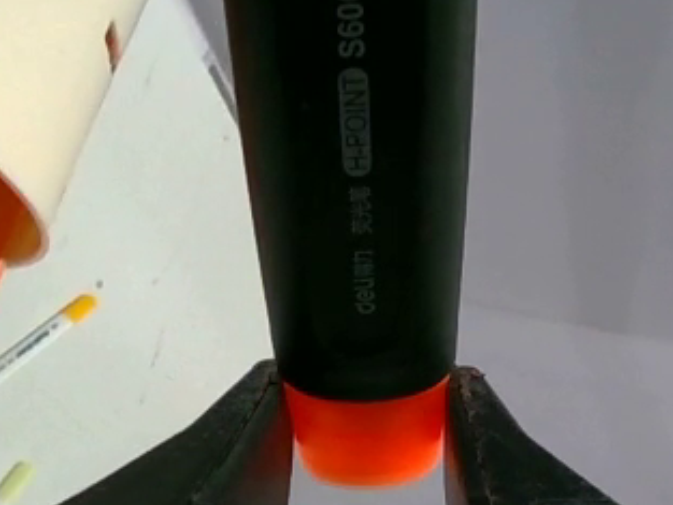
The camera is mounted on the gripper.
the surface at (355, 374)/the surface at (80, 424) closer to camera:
the surface at (355, 374)
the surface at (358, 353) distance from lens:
126 mm
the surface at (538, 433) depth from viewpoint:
960 mm
